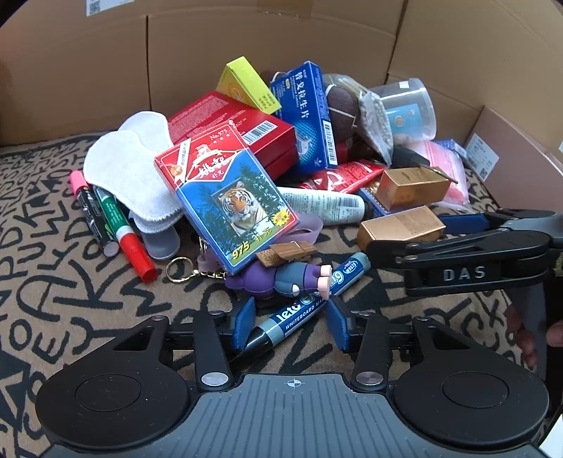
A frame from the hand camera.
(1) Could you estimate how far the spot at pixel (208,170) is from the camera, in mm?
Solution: 153mm.
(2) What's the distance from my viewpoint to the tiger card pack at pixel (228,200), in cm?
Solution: 15.6cm.
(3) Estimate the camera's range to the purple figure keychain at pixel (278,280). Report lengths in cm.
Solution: 15.4cm.
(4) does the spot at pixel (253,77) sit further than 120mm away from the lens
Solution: Yes.
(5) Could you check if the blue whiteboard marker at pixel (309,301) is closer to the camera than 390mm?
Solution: Yes.
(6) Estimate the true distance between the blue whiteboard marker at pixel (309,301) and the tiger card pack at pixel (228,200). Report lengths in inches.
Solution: 3.1in.
